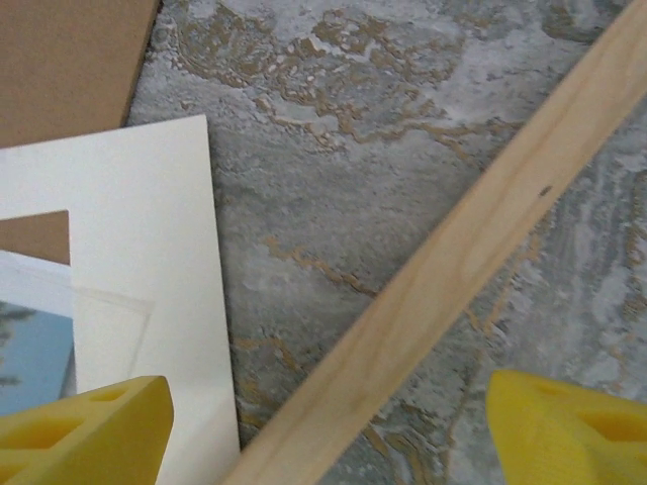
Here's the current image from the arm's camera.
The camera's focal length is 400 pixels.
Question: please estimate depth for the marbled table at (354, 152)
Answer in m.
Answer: Roughly 0.127 meters.

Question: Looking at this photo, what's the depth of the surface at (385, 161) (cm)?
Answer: Roughly 12.6 centimeters.

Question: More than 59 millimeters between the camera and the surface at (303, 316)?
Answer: Yes.

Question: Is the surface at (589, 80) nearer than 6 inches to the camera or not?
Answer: Yes.

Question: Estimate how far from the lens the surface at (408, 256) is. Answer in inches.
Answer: Roughly 4.8 inches.

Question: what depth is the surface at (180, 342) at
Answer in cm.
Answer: Roughly 12.4 centimeters.

